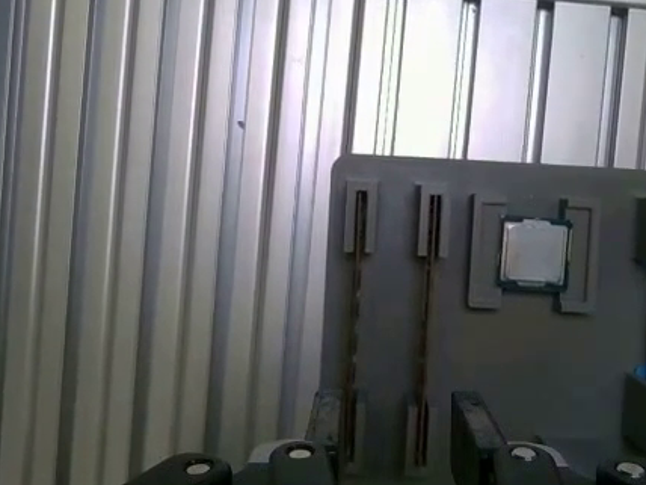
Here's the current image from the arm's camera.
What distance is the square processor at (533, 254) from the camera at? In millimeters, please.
The distance between the lens and the square processor at (533, 254) is 293 millimeters.

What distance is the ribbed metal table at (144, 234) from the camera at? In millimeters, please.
The distance between the lens and the ribbed metal table at (144, 234) is 323 millimeters.

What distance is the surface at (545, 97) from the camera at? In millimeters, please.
The distance between the lens and the surface at (545, 97) is 305 millimeters.

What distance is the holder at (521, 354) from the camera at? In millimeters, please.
The distance between the lens and the holder at (521, 354) is 307 millimeters.

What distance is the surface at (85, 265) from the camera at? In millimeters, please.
The distance between the lens and the surface at (85, 265) is 327 millimeters.

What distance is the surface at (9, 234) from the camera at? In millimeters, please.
The distance between the lens and the surface at (9, 234) is 330 millimeters.

